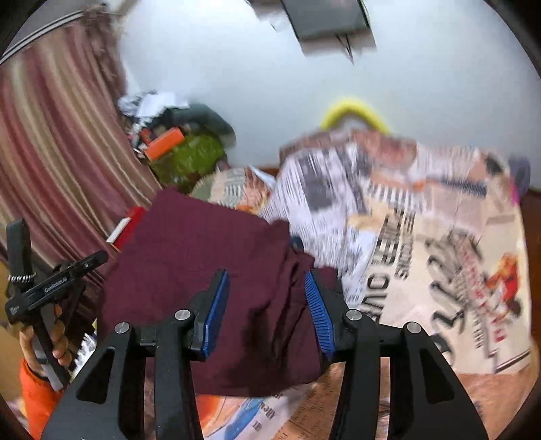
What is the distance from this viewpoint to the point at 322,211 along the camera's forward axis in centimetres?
42.6

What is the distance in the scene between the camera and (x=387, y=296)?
0.250 meters

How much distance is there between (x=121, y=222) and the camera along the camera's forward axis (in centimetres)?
90.5

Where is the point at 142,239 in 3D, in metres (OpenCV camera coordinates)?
(-0.183, 0.023, 0.275)

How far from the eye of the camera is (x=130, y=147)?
3.921 ft

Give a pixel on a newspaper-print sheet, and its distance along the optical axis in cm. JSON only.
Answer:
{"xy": [422, 237], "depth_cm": 28.6}

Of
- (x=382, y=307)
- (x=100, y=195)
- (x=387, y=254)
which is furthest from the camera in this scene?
(x=100, y=195)

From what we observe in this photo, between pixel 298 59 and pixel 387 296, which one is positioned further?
pixel 298 59

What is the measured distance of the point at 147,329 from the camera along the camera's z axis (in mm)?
68

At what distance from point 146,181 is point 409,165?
4.993 ft

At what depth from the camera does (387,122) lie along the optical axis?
97.6cm

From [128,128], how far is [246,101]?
0.893 meters

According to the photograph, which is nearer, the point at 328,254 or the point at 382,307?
the point at 382,307

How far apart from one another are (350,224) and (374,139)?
272 millimetres

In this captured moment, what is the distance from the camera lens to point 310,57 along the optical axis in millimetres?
879

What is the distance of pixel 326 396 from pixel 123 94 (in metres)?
1.929

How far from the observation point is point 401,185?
1.312 ft

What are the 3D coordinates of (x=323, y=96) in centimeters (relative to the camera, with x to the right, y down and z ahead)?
(35.6, -76.5, 105.1)

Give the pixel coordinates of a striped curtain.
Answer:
(50, 135)
